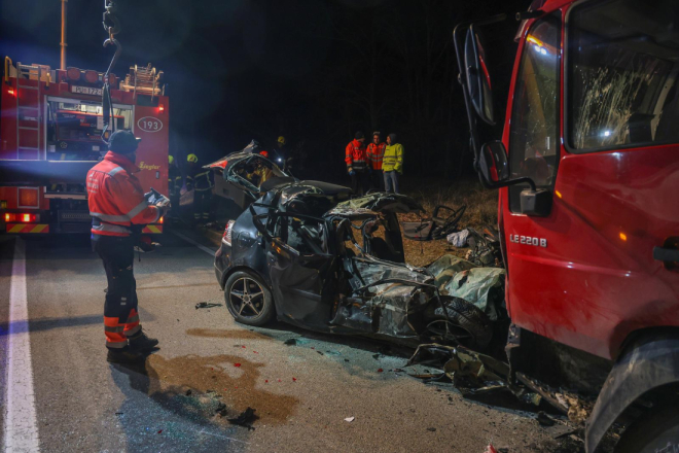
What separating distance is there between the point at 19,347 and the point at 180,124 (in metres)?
34.5

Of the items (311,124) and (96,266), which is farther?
(311,124)

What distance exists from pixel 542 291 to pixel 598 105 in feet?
3.04

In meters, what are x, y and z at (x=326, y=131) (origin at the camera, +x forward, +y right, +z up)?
(30.44, -0.78, 5.76)

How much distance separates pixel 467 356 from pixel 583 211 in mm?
1808

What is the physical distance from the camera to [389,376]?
421cm

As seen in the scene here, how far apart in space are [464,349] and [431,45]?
79.6ft

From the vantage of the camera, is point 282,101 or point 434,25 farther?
point 282,101

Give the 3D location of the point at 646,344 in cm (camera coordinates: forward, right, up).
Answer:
(204, 125, -48)

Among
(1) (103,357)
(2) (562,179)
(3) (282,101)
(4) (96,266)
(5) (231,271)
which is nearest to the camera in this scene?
(2) (562,179)

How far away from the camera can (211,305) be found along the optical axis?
243 inches

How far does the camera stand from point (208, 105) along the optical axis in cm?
3581

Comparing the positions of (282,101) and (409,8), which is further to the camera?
(282,101)

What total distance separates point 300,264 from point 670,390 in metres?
3.33

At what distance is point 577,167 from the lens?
230 centimetres

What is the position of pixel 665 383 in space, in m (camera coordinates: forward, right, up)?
(1.89, 1.22, -0.59)

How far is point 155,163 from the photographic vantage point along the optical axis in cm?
1011

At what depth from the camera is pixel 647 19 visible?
2268 millimetres

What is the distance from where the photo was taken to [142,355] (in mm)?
4402

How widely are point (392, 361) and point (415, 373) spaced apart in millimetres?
296

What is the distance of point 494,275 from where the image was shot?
4.35 meters

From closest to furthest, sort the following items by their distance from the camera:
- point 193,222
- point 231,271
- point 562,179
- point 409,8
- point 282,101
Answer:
point 562,179 → point 231,271 → point 193,222 → point 409,8 → point 282,101

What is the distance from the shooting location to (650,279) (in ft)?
6.59
